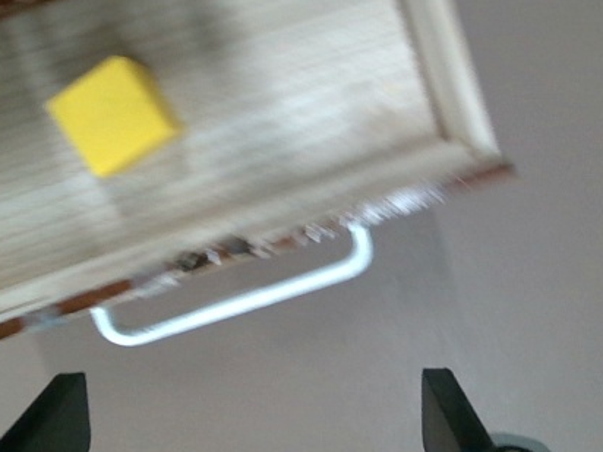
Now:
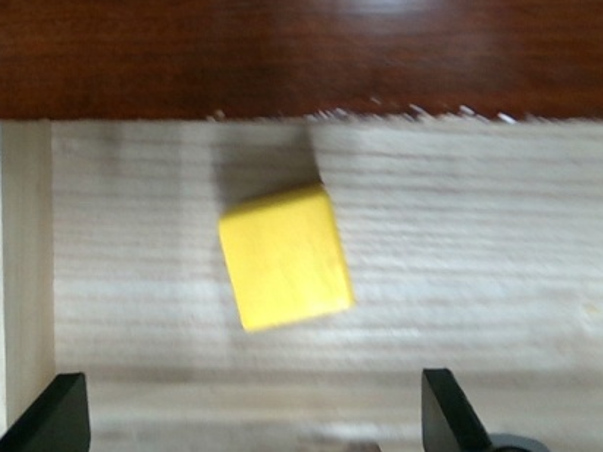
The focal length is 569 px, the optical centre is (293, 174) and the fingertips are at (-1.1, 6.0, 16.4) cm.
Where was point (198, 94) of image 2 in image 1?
out of view
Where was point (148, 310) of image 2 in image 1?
[49, 211]
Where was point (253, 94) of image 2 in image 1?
out of view
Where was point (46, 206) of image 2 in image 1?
out of view
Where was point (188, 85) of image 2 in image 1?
out of view
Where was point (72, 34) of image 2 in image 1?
out of view
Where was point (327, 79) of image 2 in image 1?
out of view
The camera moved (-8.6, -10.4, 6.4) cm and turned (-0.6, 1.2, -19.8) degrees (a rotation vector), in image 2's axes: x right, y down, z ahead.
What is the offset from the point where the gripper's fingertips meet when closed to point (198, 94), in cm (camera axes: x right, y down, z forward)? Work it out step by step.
Match in image 1: out of view, so can't triangulate
Estimated depth ≈ 19.6 cm
Right of the camera = (x - centre x) · depth / focal length = (198 - 293) · 19.6 / 569 = -3.3 cm
Down from the camera = (y - centre y) · depth / focal length = (94 - 174) · 19.6 / 569 = -2.8 cm
Offset = (right, down, depth) - fingertips = (-3.3, -2.8, 19.6) - (-1.1, 6.0, 16.4) = (-2.2, -8.8, 3.2) cm
Would closing now pinch that exact spot? no
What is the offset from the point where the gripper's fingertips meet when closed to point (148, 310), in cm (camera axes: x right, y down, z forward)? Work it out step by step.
Match in image 1: (49, 211)
Lens distortion: small
Without the rotation = (49, 211) rotated by (0.6, -1.2, 19.8) degrees = (38, 118)
Disparity in y = 118 - 310 = -192 px
Pixels from centre = 118 - 174 = -56 px
Depth = (focal length · move down - pixels from centre · move ahead) / disparity = (569 · (-10.4) - (-56) · 6.4) / (-192) = (-5917.6 - (-358.4)) / (-192) = -5559.2 / (-192) = 29.0 cm
Right of the camera = (x - centre x) · depth / focal length = (148 - 293) · 29.0 / 569 = -7.4 cm
Down from the camera = (y - centre y) · depth / focal length = (310 - 174) · 29.0 / 569 = 6.9 cm
Offset = (right, down, depth) - fingertips = (-7.4, 6.9, 29.0) - (-1.1, 6.0, 16.4) = (-6.3, 0.9, 12.6) cm
Would closing now pinch that exact spot? no
